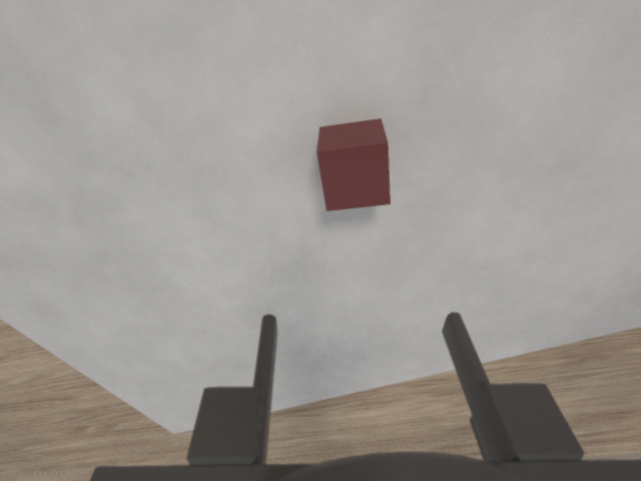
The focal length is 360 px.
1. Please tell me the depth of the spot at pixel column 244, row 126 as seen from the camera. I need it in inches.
8.5 in
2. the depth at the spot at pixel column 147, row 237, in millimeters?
271 mm
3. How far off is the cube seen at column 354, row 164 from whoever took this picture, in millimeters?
189 mm
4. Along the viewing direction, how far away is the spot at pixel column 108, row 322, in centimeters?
33.3 cm
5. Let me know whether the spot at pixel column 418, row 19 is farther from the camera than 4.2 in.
yep
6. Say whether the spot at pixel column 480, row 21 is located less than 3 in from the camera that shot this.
nope
